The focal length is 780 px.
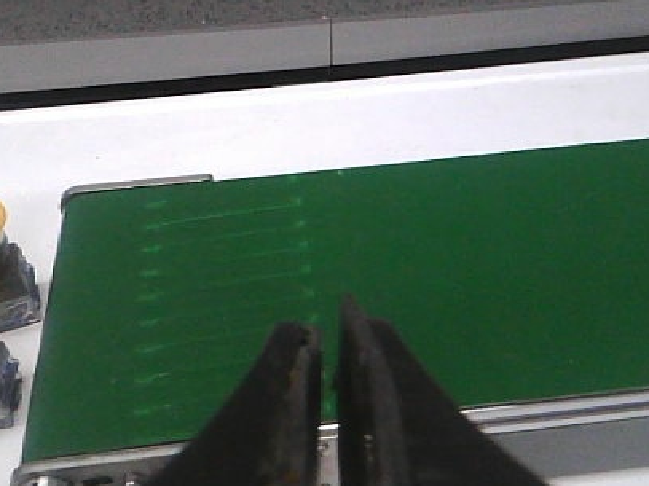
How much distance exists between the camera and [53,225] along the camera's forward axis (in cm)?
49.1

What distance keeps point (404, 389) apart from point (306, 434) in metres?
0.013

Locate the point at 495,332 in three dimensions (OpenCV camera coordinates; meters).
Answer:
(0.075, 0.039, 0.348)

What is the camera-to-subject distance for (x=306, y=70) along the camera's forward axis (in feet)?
1.912

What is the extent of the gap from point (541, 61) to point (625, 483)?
337mm

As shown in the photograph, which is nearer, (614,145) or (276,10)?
(614,145)

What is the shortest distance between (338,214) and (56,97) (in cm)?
28.5

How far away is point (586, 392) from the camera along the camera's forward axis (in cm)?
33.0

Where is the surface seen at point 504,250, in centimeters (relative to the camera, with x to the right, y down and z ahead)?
(8.7, 0.4, 37.9)

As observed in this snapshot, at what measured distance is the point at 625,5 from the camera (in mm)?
571

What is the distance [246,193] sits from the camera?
1.343 feet

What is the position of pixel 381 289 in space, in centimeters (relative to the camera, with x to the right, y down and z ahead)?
(2.7, 2.1, 36.6)

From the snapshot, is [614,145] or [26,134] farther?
[26,134]

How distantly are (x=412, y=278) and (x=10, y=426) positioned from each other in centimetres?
21.6

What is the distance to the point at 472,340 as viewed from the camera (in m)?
0.346

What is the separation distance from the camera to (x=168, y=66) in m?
0.565

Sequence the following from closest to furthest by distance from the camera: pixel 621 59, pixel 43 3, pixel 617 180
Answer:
pixel 617 180, pixel 43 3, pixel 621 59

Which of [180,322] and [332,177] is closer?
[180,322]

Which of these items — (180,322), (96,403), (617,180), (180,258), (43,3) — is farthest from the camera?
(43,3)

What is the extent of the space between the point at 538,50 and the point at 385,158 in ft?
0.548

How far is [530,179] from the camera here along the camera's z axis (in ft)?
1.346

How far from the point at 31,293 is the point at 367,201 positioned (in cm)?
19.2

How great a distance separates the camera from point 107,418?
1.071 ft
